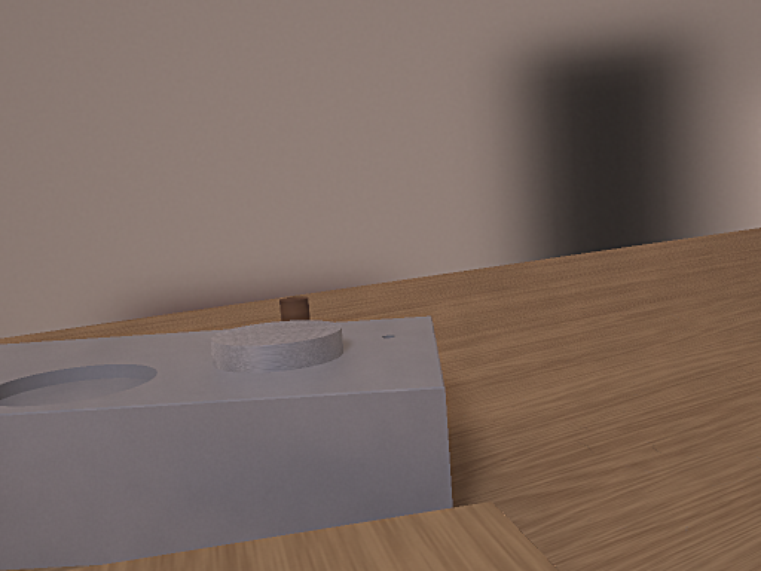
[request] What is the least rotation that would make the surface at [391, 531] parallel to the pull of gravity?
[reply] 90 degrees
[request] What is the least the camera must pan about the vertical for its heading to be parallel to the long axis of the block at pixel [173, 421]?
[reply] 88 degrees
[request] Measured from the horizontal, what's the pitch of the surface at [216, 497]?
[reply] 90 degrees
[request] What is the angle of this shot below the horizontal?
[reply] 7 degrees
